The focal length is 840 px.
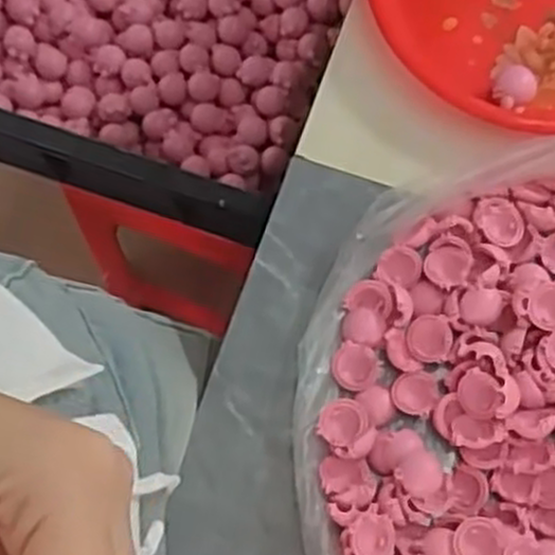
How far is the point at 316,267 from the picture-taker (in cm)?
57.3

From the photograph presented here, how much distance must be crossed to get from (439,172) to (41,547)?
1.454 feet

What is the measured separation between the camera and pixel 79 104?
0.873 metres

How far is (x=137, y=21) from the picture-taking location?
88.2cm

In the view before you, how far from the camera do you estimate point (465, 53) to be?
0.609m

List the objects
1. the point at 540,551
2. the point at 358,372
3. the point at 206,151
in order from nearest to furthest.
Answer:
the point at 540,551 → the point at 358,372 → the point at 206,151

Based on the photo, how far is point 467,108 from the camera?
57.3 centimetres

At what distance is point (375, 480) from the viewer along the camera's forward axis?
520 mm

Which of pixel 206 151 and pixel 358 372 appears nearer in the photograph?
pixel 358 372

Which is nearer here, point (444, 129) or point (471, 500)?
point (471, 500)

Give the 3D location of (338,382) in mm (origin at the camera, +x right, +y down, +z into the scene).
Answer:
(40, 68, 540)

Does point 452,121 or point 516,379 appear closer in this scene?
point 516,379

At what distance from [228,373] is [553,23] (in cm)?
34.1

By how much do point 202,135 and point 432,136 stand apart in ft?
1.094

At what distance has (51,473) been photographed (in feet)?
0.621

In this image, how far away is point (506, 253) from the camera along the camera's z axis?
54.9 centimetres

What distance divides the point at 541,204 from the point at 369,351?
0.498 ft

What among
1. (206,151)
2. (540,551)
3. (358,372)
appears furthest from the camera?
(206,151)

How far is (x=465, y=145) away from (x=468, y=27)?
103 millimetres

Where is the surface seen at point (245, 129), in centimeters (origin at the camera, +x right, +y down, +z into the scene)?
(-3.0, -14.4, 85.1)

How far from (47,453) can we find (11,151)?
731mm

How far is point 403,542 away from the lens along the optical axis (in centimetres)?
50.4

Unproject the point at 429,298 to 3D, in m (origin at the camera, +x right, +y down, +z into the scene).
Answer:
(0.099, 0.013, 0.543)
